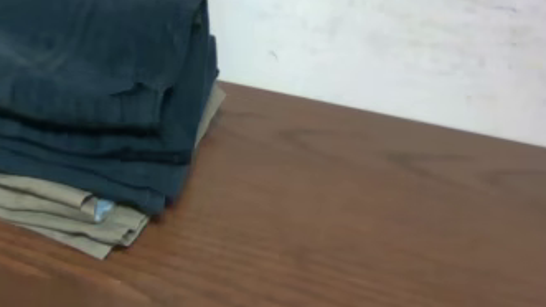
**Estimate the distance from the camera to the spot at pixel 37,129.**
33.8 cm

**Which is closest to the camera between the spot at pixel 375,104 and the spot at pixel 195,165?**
The spot at pixel 195,165

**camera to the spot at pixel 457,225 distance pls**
47.5 cm

